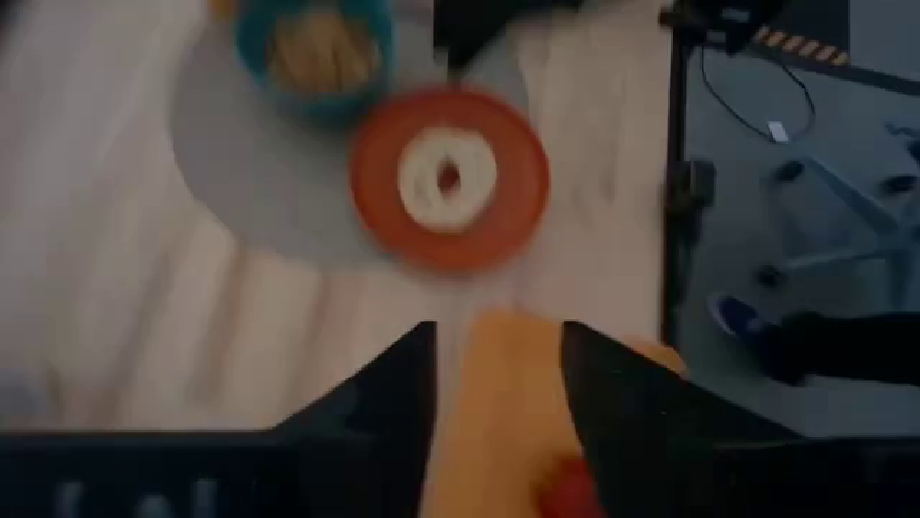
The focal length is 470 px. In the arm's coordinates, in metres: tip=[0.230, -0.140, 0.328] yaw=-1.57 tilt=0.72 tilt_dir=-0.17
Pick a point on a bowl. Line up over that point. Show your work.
Bowl: pixel (334, 108)
Spot straight below the gripper: (420, 413)
Error right in the picture ≈ -0.094 m
Error up in the picture ≈ 0.264 m
Picture right, in the arm's axes = (cos(yaw), sin(yaw)) = (cos(-1.57), sin(-1.57)) = (0.001, -1.000)
Picture up, in the arm's axes = (-sin(yaw), cos(yaw)) = (1.000, 0.001)
Move = error right × picture right + error up × picture up = -0.094 × (0.001, -1.000) + 0.264 × (1.000, 0.001) = (0.264, 0.094) m
Target = tip + move = (0.230, -0.140) + (0.264, 0.094) = (0.494, -0.046) m
Length of the move = √(0.264² + 0.094²) = 0.280 m
Already lined up (within 0.02 m)? 0.280 ≥ 0.02, so no
